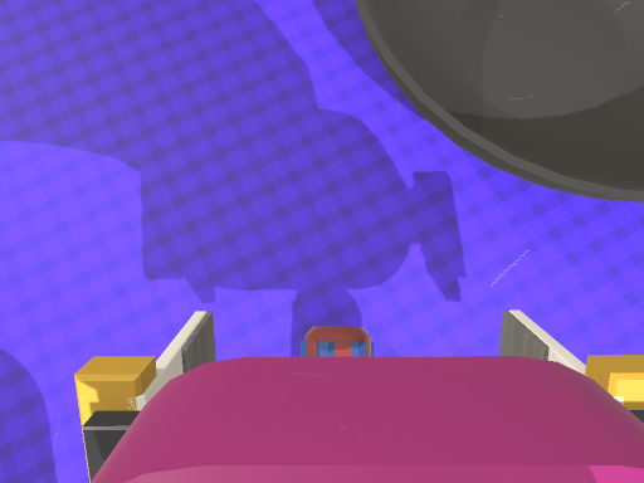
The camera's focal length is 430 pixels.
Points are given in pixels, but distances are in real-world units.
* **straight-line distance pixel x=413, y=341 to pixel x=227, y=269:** 0.08 m
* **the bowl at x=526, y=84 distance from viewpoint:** 0.19 m
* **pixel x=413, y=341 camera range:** 0.17 m
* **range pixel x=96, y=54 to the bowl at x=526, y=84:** 0.20 m
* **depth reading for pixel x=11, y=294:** 0.18 m
